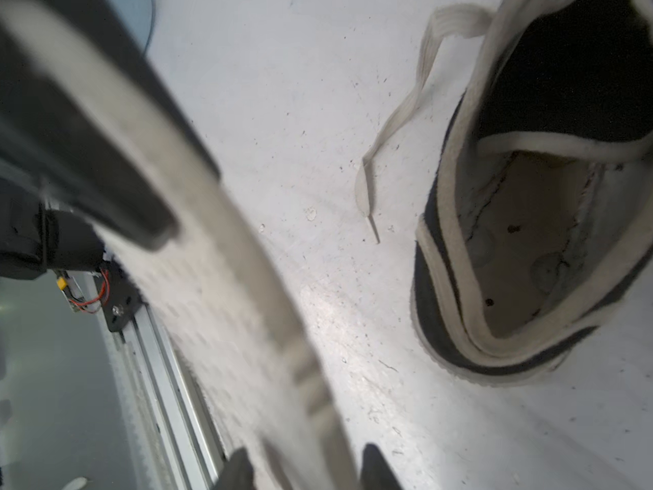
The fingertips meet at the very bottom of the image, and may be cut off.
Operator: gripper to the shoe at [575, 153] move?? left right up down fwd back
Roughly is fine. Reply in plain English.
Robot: 10 cm right, 7 cm up and 7 cm forward to get there.
